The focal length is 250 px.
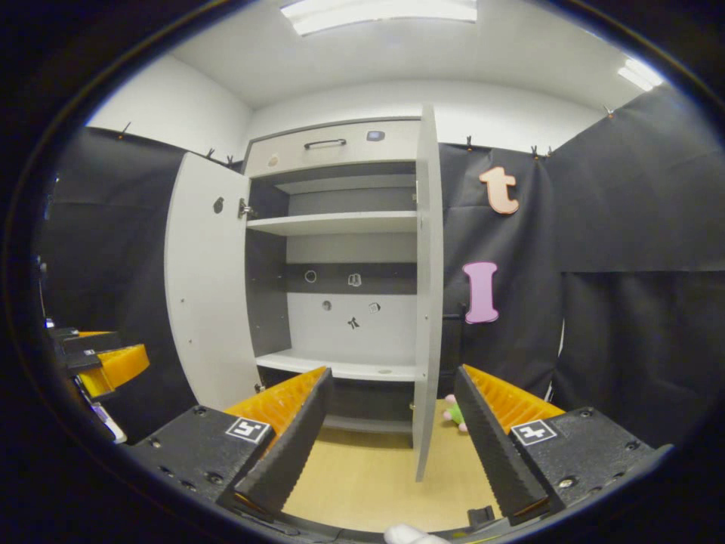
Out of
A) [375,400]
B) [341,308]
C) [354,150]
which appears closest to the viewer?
[354,150]

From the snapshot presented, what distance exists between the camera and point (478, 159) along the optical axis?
1.060 metres

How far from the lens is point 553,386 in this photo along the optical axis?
0.872 m

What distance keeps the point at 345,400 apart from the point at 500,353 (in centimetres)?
79.0

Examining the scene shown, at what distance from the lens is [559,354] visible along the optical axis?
0.887 meters

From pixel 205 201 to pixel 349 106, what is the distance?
4.872ft

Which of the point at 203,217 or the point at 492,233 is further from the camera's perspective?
the point at 492,233

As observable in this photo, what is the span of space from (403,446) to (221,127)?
231.2 cm

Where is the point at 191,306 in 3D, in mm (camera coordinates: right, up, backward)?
(-371, -78, -419)

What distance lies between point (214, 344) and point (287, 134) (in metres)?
0.691

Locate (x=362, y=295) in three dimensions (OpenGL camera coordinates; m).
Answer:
(0.001, -0.100, -0.918)

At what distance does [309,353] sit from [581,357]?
1.240 meters

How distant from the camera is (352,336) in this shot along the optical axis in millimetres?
928

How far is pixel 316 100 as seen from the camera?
4.602 ft

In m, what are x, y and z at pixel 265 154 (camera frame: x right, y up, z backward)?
(-0.306, 0.399, -0.611)

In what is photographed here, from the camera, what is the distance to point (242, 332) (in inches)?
24.03

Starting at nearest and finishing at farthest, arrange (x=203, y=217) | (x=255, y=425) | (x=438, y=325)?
(x=255, y=425), (x=438, y=325), (x=203, y=217)

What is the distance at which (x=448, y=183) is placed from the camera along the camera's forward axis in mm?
1068

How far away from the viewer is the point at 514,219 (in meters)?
0.977

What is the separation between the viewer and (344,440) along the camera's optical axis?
677mm

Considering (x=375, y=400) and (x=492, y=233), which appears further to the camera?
(x=492, y=233)

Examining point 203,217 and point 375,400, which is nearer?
point 203,217

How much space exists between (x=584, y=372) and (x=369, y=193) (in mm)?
1328
